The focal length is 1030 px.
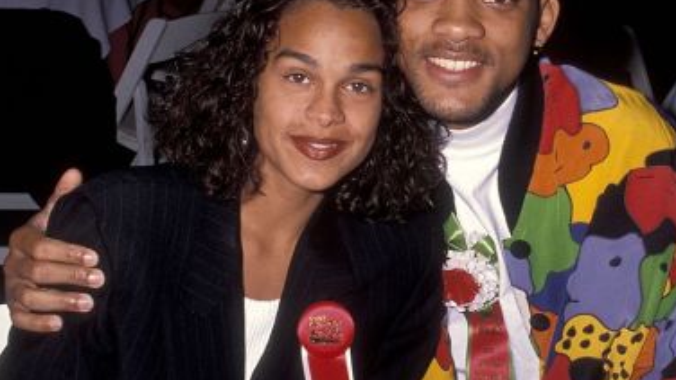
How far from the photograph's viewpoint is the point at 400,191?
1.80m

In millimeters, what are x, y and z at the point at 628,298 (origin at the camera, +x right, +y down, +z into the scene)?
(486, 181, 1712)

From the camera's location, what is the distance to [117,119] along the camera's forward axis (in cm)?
390

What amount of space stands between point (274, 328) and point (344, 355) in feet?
0.41

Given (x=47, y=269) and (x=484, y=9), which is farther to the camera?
(x=484, y=9)

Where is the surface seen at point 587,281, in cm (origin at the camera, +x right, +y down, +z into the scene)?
(42, 16, 174)

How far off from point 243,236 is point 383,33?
0.43 m

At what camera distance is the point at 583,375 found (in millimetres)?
1725

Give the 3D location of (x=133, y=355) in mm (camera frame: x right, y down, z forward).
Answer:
(-314, 254, 1597)

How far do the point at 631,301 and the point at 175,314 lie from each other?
0.75 meters

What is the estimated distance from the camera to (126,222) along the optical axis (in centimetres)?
162

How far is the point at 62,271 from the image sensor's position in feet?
5.02

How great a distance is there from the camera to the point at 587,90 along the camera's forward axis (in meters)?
1.91

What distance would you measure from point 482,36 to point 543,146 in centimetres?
23

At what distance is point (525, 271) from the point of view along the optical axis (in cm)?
178

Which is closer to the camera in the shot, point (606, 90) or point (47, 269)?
point (47, 269)

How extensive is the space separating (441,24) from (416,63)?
0.08 metres

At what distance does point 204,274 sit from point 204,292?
3cm

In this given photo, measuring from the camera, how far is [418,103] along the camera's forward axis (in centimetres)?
189

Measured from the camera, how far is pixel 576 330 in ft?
5.72
